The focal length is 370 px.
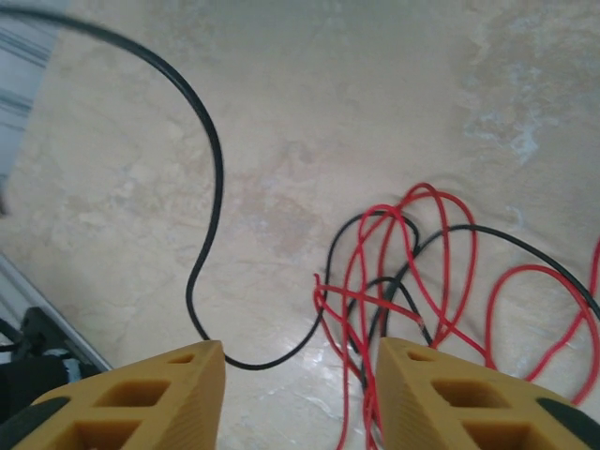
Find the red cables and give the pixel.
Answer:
[441, 272]

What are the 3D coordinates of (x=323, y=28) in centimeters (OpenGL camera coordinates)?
(2.0, 14.8, -28.0)

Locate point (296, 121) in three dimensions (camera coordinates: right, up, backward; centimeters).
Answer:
(-0.1, 7.7, -28.2)

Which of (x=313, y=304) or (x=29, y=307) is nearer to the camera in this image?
(x=313, y=304)

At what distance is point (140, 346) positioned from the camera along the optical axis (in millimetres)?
335

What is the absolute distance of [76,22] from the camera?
1.458 ft

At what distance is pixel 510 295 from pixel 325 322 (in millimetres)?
115

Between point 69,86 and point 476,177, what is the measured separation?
1.498ft

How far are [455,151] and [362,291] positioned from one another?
0.344 feet

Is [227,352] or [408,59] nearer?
[408,59]

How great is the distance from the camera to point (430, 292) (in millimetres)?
225

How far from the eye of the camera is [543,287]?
19.8 centimetres

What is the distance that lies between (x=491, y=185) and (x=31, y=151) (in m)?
0.518

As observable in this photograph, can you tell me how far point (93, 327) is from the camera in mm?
369

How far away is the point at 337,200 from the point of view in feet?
0.854

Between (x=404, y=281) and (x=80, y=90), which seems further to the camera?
(x=80, y=90)

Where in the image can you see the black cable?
(218, 170)

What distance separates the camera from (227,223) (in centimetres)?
30.3

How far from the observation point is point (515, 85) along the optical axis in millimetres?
215
